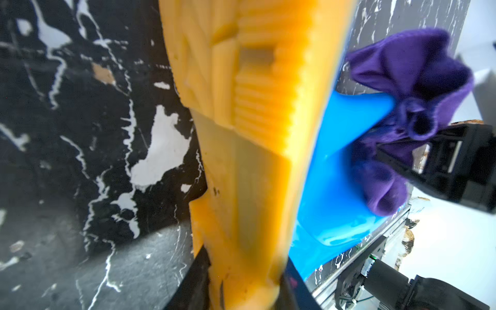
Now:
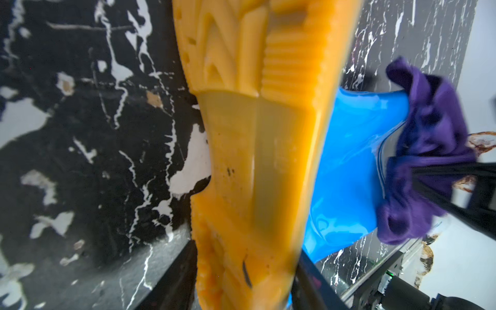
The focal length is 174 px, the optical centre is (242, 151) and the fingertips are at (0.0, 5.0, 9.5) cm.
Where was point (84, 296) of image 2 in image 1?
[32, 301]
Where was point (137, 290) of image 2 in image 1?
[98, 291]
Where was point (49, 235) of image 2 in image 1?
out of view
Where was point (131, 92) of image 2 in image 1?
[70, 64]
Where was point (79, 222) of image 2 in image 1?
[15, 220]
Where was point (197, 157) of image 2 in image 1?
[164, 144]
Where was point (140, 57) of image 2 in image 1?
[78, 19]
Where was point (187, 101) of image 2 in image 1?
[147, 77]
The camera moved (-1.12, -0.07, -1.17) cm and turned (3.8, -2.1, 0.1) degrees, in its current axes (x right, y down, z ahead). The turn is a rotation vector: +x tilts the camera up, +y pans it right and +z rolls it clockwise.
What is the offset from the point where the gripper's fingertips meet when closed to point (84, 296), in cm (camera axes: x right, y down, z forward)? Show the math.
Same point in image 1: (32, 301)
Lens distortion: small
Without the rotation = (32, 301) rotated by (-3.8, 2.1, -0.1) degrees = (35, 315)
Parallax in x = 35 - 84 = -49 px
Pixels from centre = 35 - 242 = -207 px
Depth = (focal length * move right - pixels from centre * move ahead) / parallax = (174 * (-1.12) - (-207) * (-1.17)) / (-49) = (-194.88 - 242.19) / (-49) = -437.07 / (-49) = 8.9 cm
Right of the camera ~ -8.1 cm
Down from the camera ~ 7.0 cm
Offset = (right, down, depth) - fingertips = (-8.1, 7.0, 8.9) - (0.0, 5.0, 9.5) = (-8.1, 2.0, -0.6) cm
Between the fingers? no
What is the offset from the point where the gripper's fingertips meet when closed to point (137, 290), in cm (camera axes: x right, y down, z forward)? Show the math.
Same point in image 1: (98, 291)
Lens distortion: small
Without the rotation = (98, 291) rotated by (-3.8, 2.1, -0.1) degrees = (101, 307)
Parallax in x = 101 - 137 = -36 px
Pixels from centre = 101 - 242 = -141 px
Depth = (focal length * move right - pixels from centre * move ahead) / parallax = (174 * (-1.12) - (-141) * (-1.17)) / (-36) = (-194.88 - 164.97) / (-36) = -359.85 / (-36) = 10.0 cm
Right of the camera ~ -6.1 cm
Down from the camera ~ 7.5 cm
Offset = (right, down, depth) - fingertips = (-6.1, 7.5, 10.0) - (0.0, 5.0, 9.5) = (-6.1, 2.5, 0.5) cm
Between the fingers? no
